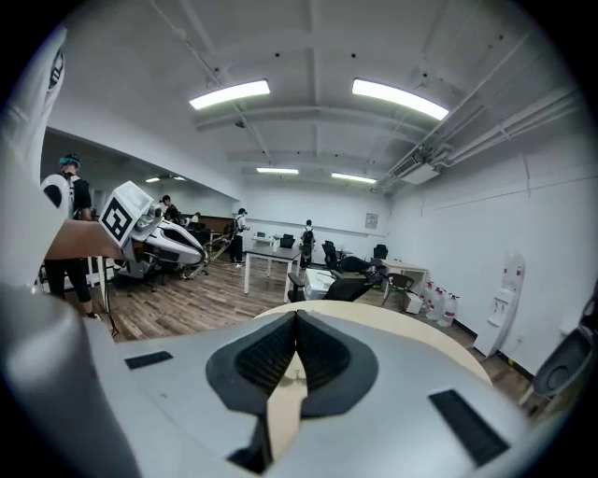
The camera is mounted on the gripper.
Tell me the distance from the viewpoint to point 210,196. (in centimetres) about 498.4 centimetres
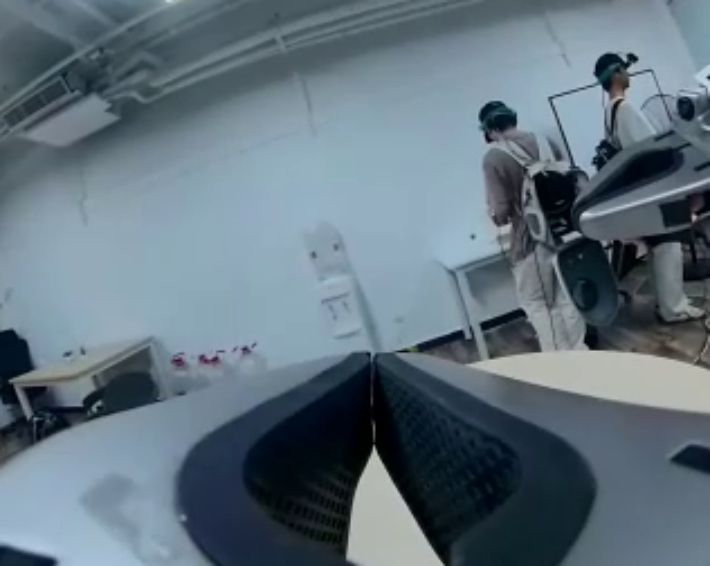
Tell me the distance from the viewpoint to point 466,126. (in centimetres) about 259.0 centimetres
